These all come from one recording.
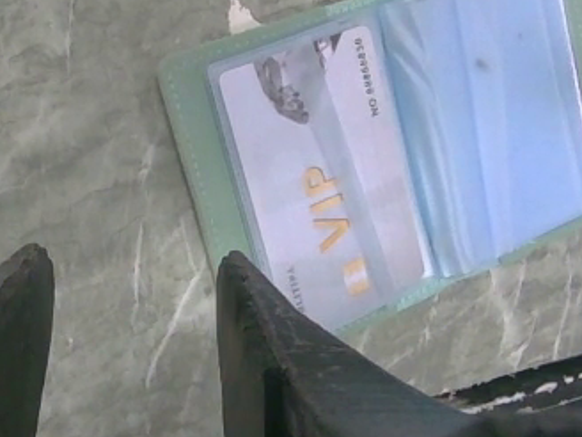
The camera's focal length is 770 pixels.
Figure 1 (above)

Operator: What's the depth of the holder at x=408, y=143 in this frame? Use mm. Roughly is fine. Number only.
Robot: 252
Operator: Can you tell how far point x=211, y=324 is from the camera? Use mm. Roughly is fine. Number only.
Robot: 239
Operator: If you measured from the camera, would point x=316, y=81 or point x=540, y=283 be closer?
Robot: point x=316, y=81
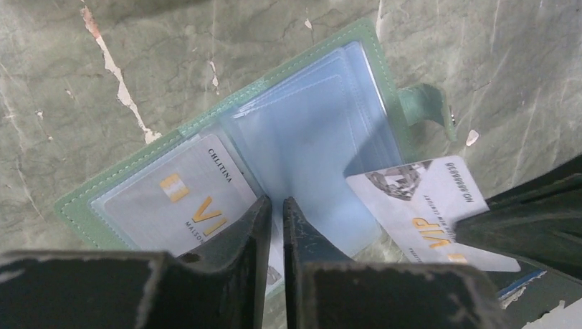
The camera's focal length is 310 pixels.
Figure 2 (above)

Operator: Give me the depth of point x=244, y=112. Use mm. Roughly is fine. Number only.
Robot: 138
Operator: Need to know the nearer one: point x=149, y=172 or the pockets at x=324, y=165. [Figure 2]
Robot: point x=149, y=172
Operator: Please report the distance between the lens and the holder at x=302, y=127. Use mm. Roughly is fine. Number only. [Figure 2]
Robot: 149
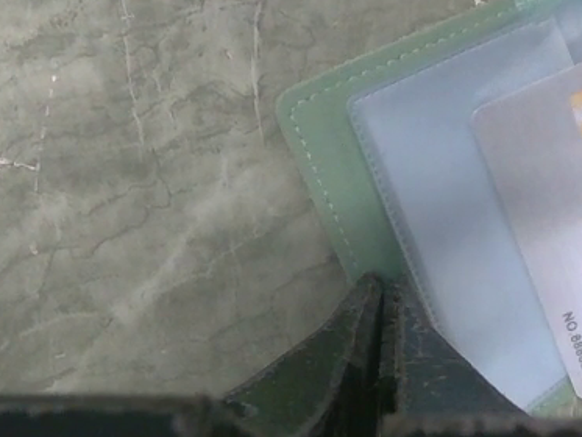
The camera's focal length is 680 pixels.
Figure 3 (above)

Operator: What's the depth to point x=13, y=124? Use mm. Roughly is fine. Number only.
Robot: 133
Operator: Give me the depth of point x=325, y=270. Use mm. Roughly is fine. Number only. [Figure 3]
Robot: 151
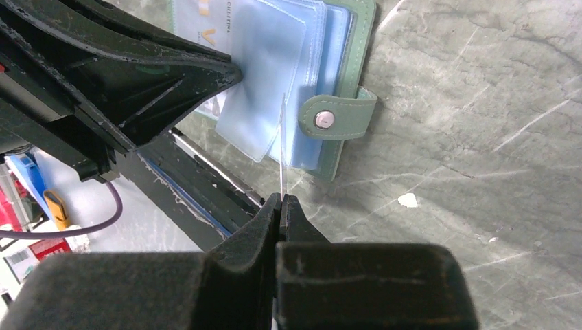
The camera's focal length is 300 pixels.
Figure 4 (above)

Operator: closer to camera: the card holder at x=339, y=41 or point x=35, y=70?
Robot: point x=35, y=70
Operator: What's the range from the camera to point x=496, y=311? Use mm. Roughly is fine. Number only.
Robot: 157
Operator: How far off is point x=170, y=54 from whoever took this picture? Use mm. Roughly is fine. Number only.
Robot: 152
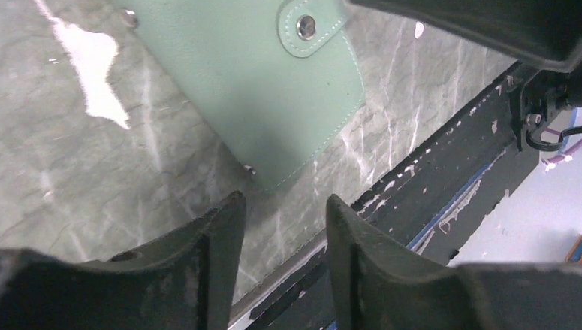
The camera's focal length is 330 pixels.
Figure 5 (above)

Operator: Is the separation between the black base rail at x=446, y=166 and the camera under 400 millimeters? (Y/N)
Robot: Y.
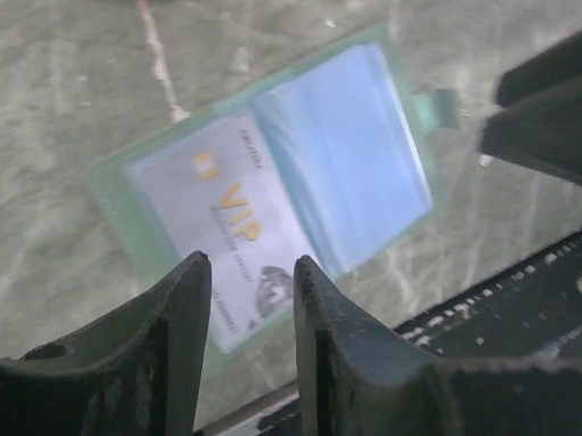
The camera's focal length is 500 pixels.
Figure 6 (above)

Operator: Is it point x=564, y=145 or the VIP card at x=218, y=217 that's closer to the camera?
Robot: point x=564, y=145
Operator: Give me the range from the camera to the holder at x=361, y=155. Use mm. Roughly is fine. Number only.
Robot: 230
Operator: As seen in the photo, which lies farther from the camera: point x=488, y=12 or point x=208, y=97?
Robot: point x=488, y=12
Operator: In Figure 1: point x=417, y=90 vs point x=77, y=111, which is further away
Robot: point x=417, y=90
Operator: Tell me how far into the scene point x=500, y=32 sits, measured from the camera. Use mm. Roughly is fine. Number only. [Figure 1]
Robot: 258
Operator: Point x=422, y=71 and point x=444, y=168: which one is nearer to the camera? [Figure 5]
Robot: point x=422, y=71
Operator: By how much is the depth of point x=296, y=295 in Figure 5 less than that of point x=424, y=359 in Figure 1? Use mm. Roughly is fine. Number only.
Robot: 92
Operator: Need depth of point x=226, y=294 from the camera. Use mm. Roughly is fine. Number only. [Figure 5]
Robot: 114
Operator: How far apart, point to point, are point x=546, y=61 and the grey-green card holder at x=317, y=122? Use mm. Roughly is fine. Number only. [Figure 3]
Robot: 54
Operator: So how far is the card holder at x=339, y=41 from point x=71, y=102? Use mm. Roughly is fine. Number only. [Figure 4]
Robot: 127
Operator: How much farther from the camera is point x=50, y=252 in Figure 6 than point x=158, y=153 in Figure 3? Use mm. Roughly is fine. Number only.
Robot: 48
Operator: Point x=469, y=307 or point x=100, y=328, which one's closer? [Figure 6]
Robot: point x=100, y=328
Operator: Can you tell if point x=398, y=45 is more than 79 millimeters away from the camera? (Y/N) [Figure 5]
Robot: Y.
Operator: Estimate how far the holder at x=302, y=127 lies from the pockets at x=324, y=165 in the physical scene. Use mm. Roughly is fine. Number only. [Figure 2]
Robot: 23
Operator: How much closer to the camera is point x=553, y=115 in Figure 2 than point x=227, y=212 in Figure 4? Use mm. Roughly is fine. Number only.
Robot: 67
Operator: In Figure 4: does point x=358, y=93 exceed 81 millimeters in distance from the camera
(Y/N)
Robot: Y.
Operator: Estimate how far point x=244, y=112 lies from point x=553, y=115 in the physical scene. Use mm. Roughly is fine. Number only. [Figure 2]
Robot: 213
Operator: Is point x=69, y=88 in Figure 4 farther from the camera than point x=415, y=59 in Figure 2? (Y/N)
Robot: N.
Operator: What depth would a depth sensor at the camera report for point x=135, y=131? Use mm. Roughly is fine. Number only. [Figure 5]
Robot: 123
